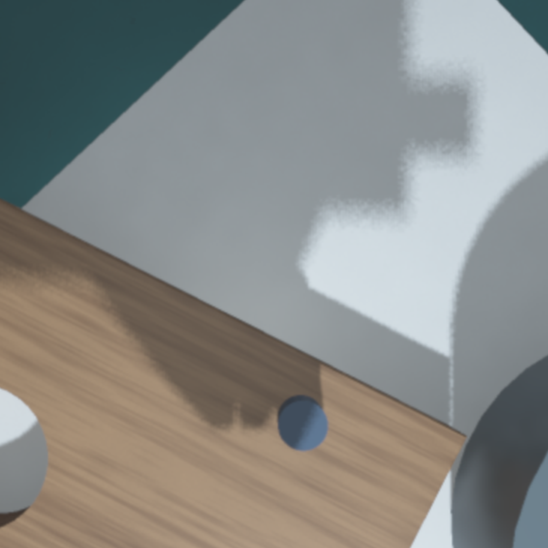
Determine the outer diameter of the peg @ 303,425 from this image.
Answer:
~1.2cm
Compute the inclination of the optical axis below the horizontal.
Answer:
~87°
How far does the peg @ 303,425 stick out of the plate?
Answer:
~1.2cm
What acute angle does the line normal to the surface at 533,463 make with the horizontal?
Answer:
~1°
